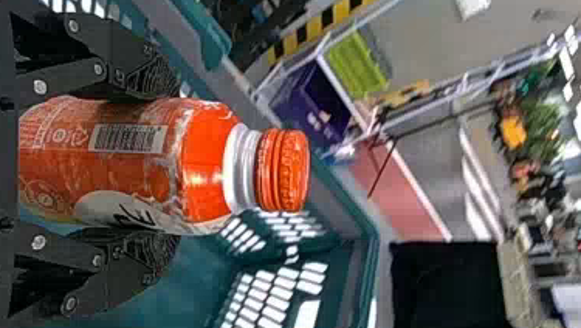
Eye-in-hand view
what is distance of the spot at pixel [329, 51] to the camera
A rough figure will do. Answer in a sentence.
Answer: I'd say 1714 mm.
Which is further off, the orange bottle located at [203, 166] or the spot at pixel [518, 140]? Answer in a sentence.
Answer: The farther one is the spot at pixel [518, 140].
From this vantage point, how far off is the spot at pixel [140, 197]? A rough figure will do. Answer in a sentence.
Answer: Its depth is about 135 mm.
